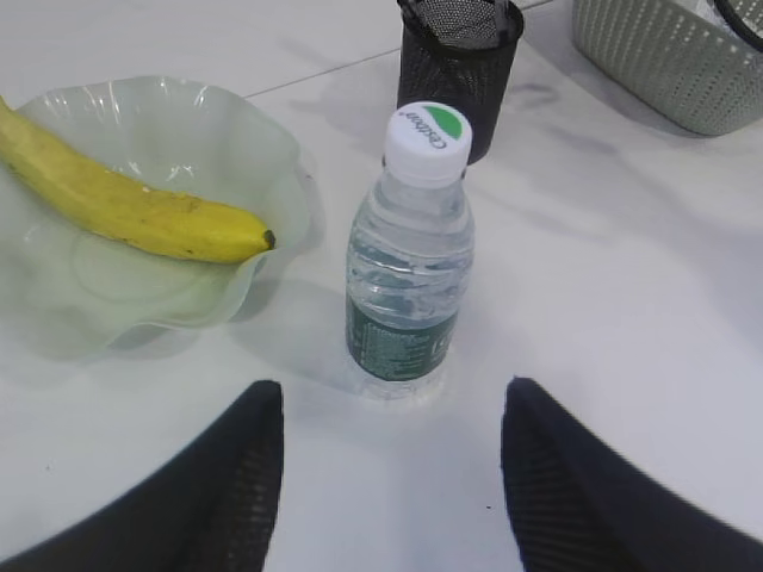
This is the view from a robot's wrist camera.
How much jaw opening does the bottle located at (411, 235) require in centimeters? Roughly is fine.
about 5 cm
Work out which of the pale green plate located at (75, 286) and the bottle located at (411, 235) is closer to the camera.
the bottle
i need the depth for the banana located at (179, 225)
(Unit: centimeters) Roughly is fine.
about 35 cm
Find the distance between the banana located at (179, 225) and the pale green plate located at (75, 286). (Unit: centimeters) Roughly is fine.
about 8 cm
